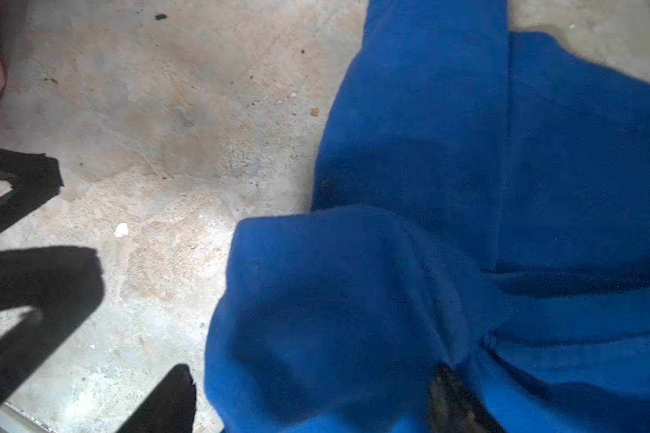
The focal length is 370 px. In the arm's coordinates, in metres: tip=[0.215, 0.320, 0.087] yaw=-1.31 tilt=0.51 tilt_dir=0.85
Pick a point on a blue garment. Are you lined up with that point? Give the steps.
Blue garment: pixel (564, 230)
Spot straight below the gripper: (347, 286)
Offset right in the picture ≈ 0.080 m
Offset up in the picture ≈ 0.029 m
Picture right, in the arm's axes = (cos(yaw), sin(yaw)) = (cos(-1.31), sin(-1.31)) = (0.258, -0.966)
Picture up, in the arm's axes = (-sin(yaw), cos(yaw)) = (0.966, 0.258)
Move = offset right · picture right + offset up · picture up = 0.080 · (0.258, -0.966) + 0.029 · (0.966, 0.258) = (0.049, -0.070) m
Target = tip + move = (0.215, 0.320) + (0.049, -0.070) = (0.264, 0.250) m
Distance to move = √(0.049² + (-0.070)²) = 0.085 m
Lined up (within 0.02 m)? 0.085 ≥ 0.02, so no
